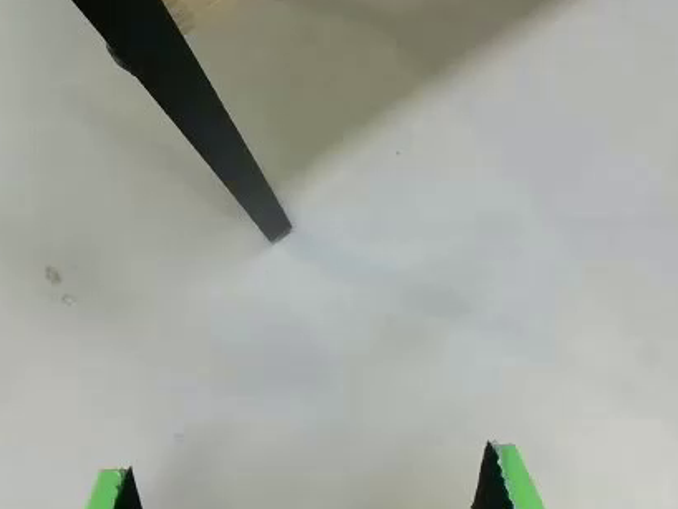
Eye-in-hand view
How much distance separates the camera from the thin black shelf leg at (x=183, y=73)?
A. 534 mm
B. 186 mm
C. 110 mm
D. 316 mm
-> C
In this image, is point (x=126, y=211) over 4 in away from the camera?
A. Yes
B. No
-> A
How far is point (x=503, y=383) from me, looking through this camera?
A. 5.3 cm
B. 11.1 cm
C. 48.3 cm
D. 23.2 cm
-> D
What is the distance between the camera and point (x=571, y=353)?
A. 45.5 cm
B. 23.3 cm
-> B
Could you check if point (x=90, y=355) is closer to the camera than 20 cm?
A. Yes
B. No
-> B
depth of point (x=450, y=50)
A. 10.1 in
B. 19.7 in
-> A
